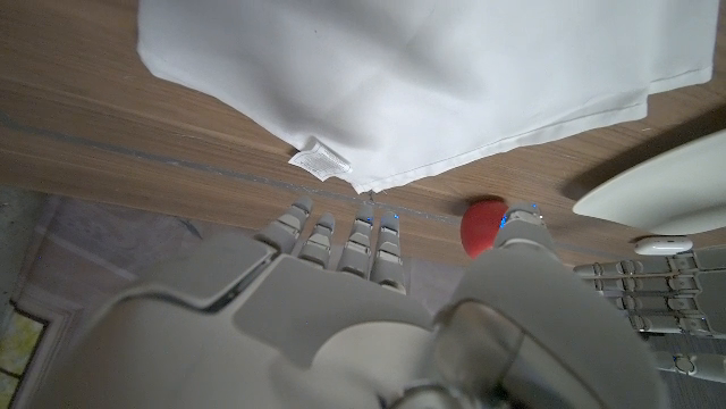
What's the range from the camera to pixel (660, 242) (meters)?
0.401 meters.
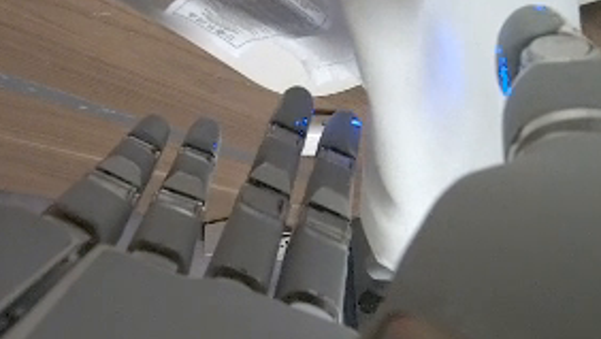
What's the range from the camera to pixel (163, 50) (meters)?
0.257 meters.
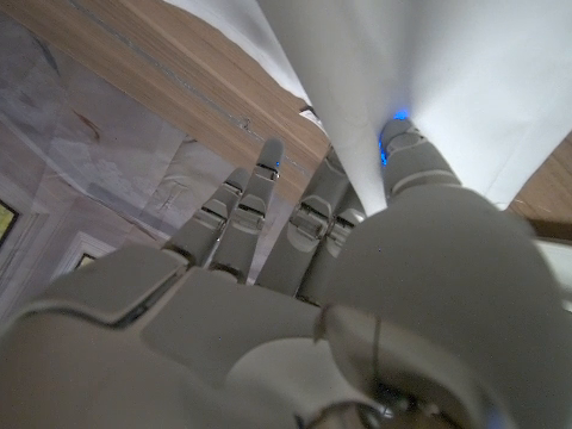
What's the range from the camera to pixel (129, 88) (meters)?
0.468 meters.
